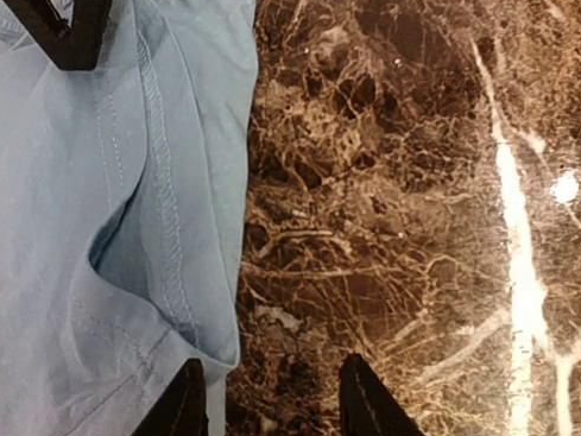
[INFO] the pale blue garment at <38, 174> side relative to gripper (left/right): Left.
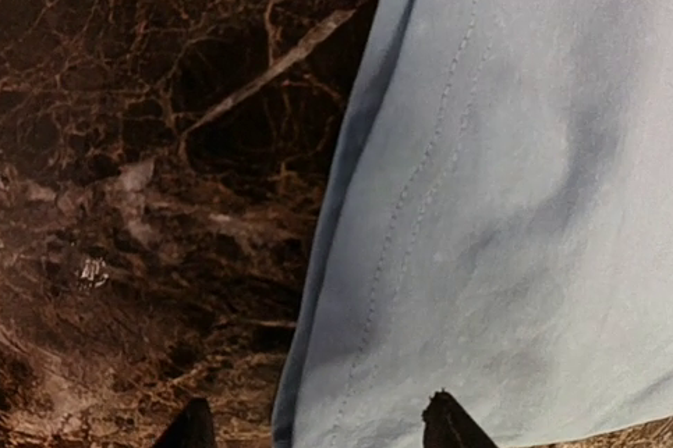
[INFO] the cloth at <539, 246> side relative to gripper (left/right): Right.
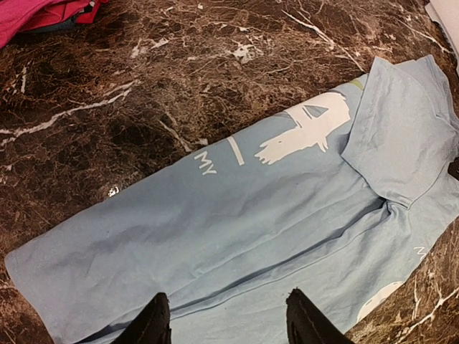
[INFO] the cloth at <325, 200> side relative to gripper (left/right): Right.
